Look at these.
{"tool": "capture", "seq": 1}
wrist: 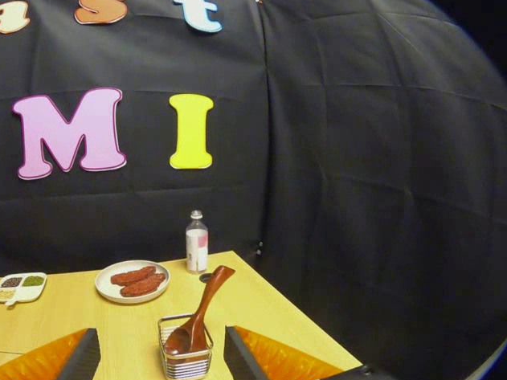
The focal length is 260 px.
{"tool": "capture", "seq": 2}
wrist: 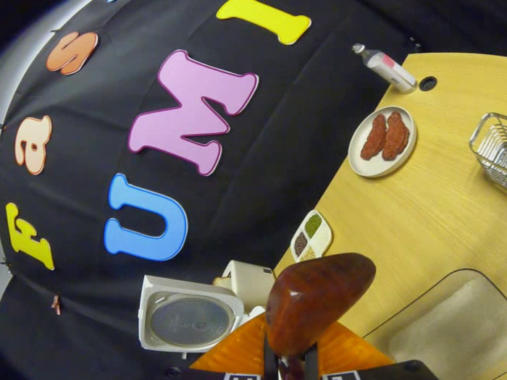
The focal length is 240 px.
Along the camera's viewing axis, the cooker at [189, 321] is 42.0 centimeters out.
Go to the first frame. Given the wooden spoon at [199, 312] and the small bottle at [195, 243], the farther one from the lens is the small bottle.
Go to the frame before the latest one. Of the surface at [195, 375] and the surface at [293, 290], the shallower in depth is the surface at [195, 375].
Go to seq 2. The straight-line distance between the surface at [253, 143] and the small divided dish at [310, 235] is 34.9 centimeters.
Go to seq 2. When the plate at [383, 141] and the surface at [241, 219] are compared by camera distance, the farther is the surface at [241, 219].
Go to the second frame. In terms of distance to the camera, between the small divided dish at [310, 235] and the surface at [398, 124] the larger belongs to the small divided dish at [310, 235].
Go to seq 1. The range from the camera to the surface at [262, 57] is 104.6 centimeters.
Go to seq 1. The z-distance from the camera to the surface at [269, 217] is 112.9 centimeters.
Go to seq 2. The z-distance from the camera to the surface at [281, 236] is 78.9 centimeters.
